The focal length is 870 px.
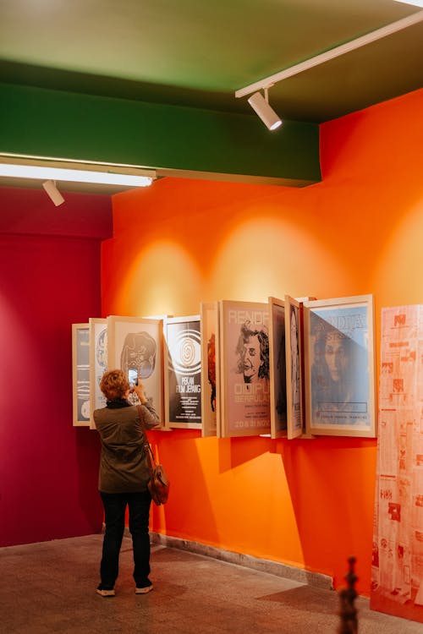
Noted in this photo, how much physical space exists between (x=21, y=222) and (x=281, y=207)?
3.00 m

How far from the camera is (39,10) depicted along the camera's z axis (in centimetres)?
441

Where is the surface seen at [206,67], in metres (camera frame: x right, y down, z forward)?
(-0.03, -1.53, 5.33)

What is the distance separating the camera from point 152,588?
6.64m

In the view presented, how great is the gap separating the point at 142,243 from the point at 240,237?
64.6 inches

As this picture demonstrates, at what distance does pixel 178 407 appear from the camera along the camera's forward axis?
8172 millimetres

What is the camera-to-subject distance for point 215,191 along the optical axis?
25.9 ft

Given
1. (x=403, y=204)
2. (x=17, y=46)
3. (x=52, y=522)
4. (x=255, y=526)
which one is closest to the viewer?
(x=17, y=46)

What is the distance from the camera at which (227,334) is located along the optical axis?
6434 mm

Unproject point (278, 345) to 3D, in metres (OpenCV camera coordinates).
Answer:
(0.50, 0.21, 6.40)

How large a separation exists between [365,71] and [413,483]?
268 centimetres

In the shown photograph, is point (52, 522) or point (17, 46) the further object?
point (52, 522)

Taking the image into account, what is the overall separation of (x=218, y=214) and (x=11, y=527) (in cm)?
374

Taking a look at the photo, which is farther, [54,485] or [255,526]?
[54,485]

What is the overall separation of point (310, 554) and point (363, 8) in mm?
4055

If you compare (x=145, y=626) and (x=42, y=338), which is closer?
(x=145, y=626)

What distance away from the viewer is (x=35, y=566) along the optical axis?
7.68m

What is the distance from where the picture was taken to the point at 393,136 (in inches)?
241

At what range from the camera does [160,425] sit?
833cm

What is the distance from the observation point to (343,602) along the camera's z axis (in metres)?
1.81

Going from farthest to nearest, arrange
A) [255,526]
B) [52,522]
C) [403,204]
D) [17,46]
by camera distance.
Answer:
1. [52,522]
2. [255,526]
3. [403,204]
4. [17,46]

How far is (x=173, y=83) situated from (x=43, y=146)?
3.07 feet

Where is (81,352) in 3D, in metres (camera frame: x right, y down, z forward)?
(-1.33, 0.37, 8.91)
